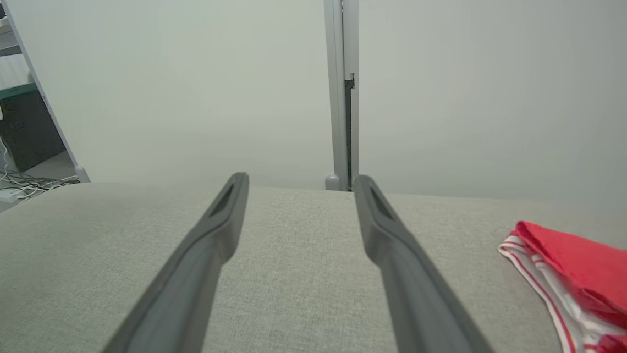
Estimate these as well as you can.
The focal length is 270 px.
In camera coordinates, the spot at (29,117) has a depth of 1.671 metres.
The range offset of the spot at (390,128) beyond the spot at (515,319) is 0.406 metres.
Measured from the camera, the spot at (432,144) is 0.614 metres away.
Weighing the spot at (248,271) against the spot at (401,185) for camera distance, the nearer is the spot at (248,271).
The range from the camera to the spot at (474,53) is 0.509 metres.
